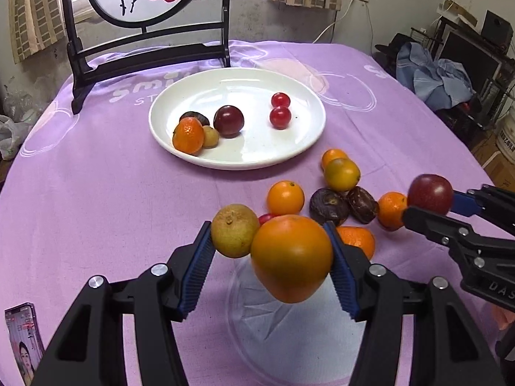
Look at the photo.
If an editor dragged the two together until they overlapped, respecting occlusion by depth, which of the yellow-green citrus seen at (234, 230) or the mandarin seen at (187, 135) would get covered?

the mandarin

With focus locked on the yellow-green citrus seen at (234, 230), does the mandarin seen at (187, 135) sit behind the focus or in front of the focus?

behind the focus

